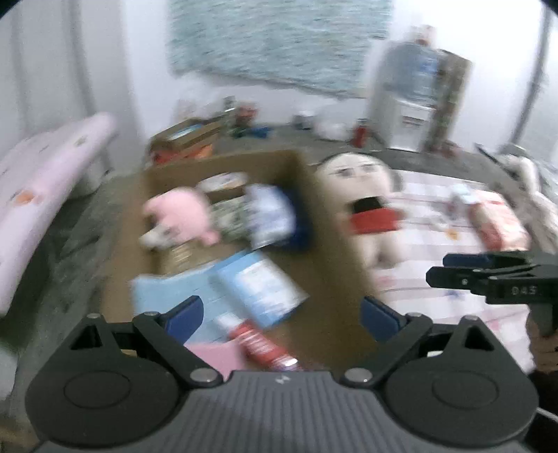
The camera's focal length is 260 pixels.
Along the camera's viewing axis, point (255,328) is 1.0 feet out.
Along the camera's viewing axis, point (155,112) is 4.3 feet out.
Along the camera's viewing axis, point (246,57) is 4.7 feet out.
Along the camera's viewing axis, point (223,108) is 5.3 feet out.
